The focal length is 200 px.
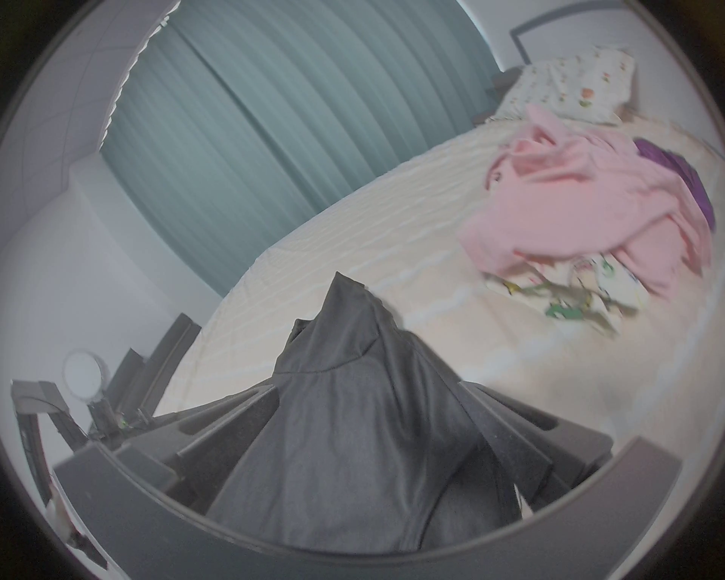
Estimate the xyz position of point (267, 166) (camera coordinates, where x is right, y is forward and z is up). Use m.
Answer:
(-0.675, 1.169, 0.882)

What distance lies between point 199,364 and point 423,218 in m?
0.750

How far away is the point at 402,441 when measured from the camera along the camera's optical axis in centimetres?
12.1

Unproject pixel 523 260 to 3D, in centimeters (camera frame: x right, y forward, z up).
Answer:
(12.1, 12.0, 2.2)

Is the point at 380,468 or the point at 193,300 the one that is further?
the point at 193,300

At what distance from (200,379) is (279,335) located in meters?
0.345

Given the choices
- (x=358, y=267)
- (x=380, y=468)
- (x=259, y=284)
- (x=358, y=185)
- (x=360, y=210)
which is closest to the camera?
(x=380, y=468)

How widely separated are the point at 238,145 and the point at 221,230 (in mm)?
801

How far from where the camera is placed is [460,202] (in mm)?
302

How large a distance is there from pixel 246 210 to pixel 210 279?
1112mm

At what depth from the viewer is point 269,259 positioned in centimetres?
93.9

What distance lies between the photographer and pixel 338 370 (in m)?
0.199

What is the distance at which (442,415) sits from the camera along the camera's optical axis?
115 millimetres

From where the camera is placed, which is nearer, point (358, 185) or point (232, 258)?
point (358, 185)

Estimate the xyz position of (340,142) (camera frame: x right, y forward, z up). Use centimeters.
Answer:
(-13.7, 107.0, 94.3)

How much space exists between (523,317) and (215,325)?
930mm

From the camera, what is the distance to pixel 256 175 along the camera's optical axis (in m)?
1.209

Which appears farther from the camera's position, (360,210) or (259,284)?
(259,284)

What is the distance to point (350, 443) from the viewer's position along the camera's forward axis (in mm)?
137

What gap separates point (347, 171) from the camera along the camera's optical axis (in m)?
1.193

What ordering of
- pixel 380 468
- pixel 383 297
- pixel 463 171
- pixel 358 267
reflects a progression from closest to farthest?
pixel 380 468 → pixel 383 297 → pixel 358 267 → pixel 463 171

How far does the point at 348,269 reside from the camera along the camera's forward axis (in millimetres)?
356

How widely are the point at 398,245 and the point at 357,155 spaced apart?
1.139 meters
